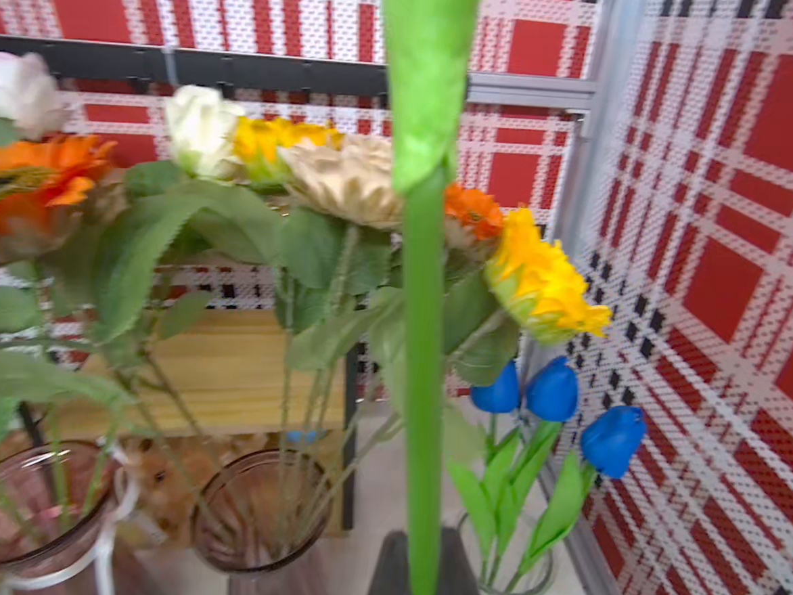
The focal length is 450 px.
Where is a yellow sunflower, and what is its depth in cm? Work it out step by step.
Position in the image: (536, 284)
Edges: (501, 235), (576, 334)
Span in the image = √((576 − 501)² + (334 − 235)²) = 124 px
Actual span ≈ 5.9 cm
Depth = focal length × actual span / span in the image = 450 × 5.9 / 124 = 21.4 cm
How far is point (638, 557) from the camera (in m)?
0.53
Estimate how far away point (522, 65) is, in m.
0.55
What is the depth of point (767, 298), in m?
0.36
